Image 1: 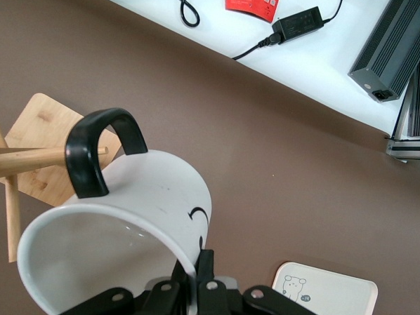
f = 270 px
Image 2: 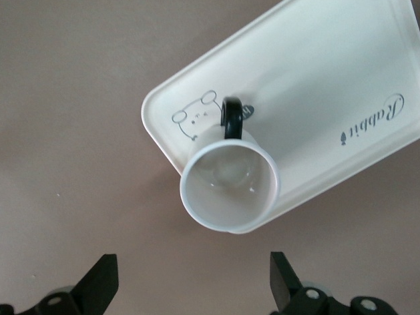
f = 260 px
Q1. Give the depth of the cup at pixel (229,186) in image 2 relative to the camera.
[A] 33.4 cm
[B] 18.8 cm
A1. [A]

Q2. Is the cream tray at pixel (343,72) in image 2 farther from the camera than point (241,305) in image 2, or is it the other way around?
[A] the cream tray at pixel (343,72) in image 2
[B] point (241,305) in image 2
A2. [B]

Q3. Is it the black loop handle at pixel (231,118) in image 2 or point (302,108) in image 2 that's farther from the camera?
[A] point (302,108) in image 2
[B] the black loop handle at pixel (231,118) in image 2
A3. [A]

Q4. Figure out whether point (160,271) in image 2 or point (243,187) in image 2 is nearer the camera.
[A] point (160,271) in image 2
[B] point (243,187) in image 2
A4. [B]

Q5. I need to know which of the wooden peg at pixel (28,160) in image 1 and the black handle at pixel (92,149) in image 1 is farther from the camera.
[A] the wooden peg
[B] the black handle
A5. [A]

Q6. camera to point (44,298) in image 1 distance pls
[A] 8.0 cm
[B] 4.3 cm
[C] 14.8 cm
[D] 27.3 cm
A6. [C]

